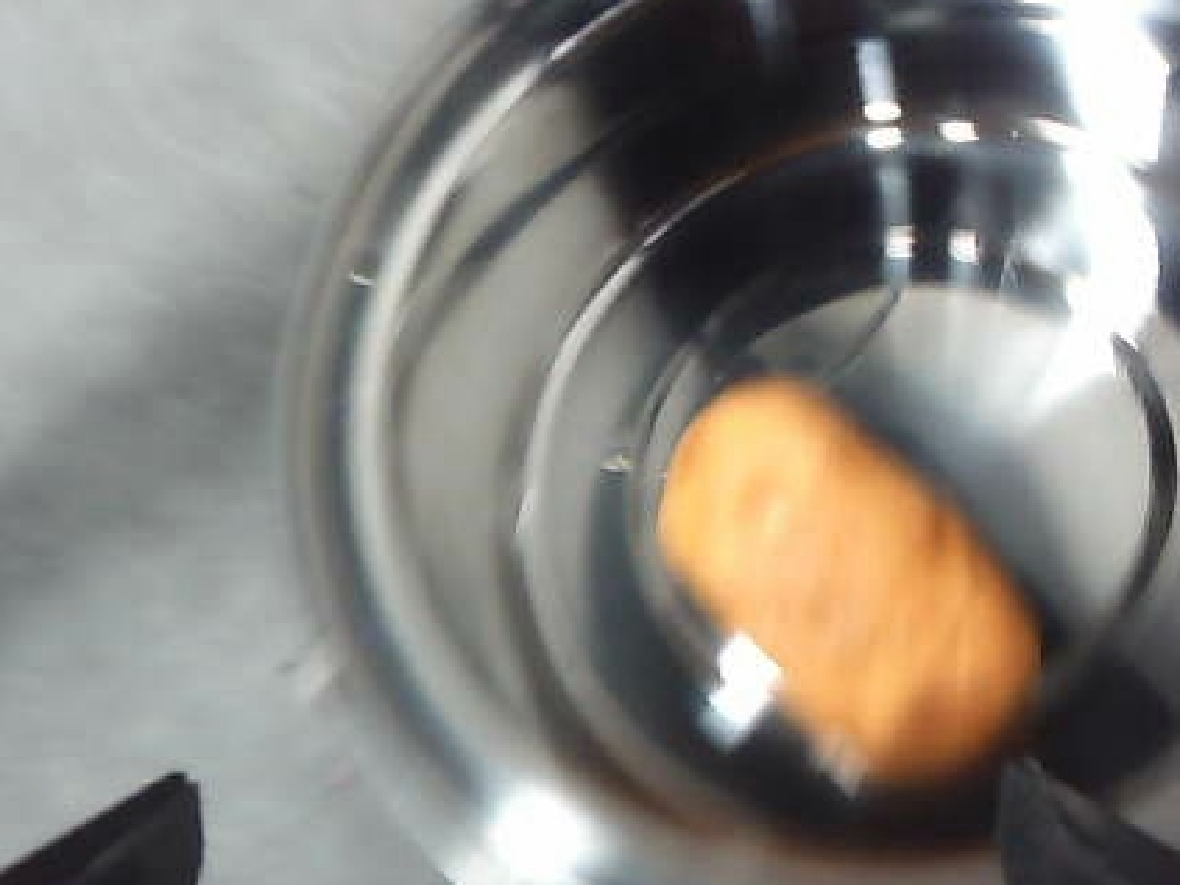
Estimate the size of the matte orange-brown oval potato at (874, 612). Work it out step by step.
Real size ~ 9.4 cm
Edge pixels: (706, 406), (988, 752)
Size in pixels = sqrt((988 - 706)**2 + (752 - 406)**2) = 446 px
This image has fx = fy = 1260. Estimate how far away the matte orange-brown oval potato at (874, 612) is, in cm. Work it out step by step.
Depth = focal length * real size / size in pixels = 1260 * 9.4 / 446 = 26.6 cm
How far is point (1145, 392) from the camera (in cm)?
29.7
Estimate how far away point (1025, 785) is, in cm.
12.2
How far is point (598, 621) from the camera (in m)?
0.33
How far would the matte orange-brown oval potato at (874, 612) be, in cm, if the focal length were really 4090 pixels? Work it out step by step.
Depth = focal length * real size / size in pixels = 4090 * 9.4 / 446 = 86.2 cm
